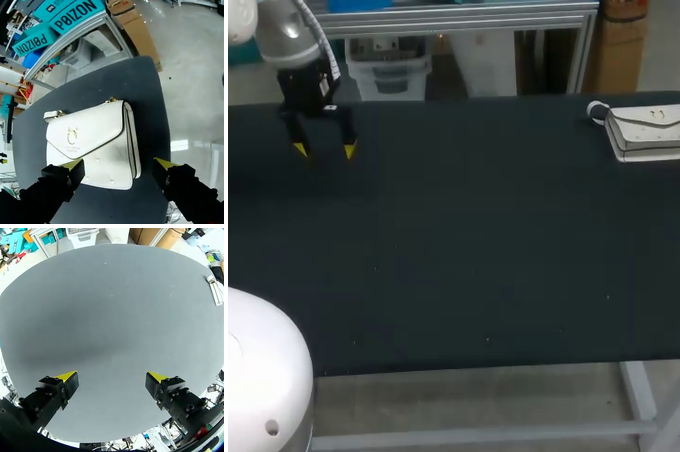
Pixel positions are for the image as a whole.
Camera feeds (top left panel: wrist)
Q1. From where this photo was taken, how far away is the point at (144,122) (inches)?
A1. I'd estimate 7.2 inches.

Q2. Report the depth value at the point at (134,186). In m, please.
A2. 0.163 metres.

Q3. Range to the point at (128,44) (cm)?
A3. Estimated at 68.7 centimetres.

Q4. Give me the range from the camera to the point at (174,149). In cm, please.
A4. Its depth is about 61.0 centimetres.

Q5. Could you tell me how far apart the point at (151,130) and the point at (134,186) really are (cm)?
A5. I get 11.0 centimetres.

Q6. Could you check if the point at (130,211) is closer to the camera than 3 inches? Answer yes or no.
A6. No

